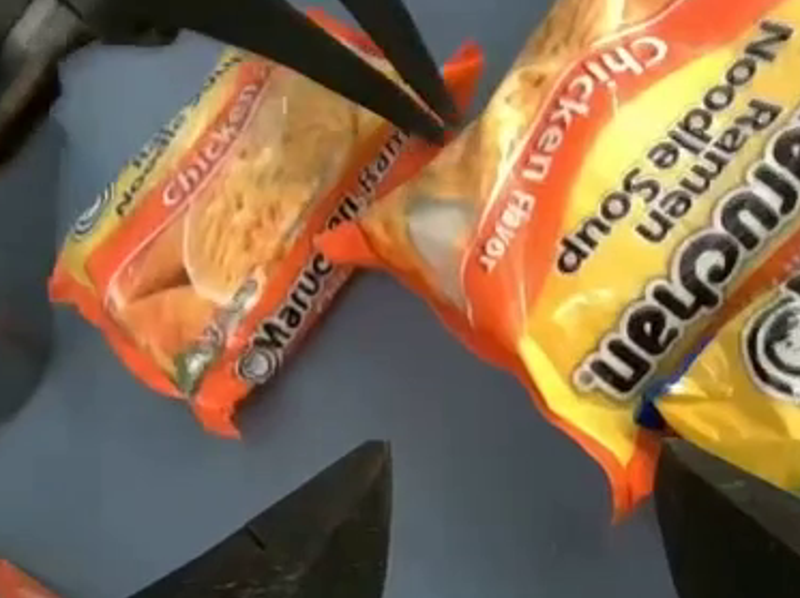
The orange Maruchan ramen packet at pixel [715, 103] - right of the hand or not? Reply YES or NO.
YES
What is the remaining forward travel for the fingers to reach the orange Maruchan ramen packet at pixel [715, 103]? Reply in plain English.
Depth-wise, along the approach, the orange Maruchan ramen packet at pixel [715, 103] lies in front of the fingers by 60 mm.
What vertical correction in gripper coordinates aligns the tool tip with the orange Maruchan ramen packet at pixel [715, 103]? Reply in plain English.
The gripper's vertical error to the orange Maruchan ramen packet at pixel [715, 103], expressed in its own frame, is 54 mm up.
